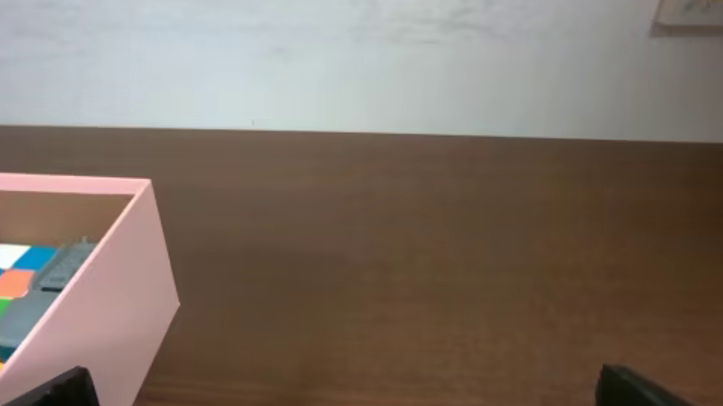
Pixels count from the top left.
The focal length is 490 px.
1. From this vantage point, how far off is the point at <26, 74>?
22.4 inches.
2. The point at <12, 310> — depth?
9.5 inches.
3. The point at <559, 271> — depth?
15.8 inches.
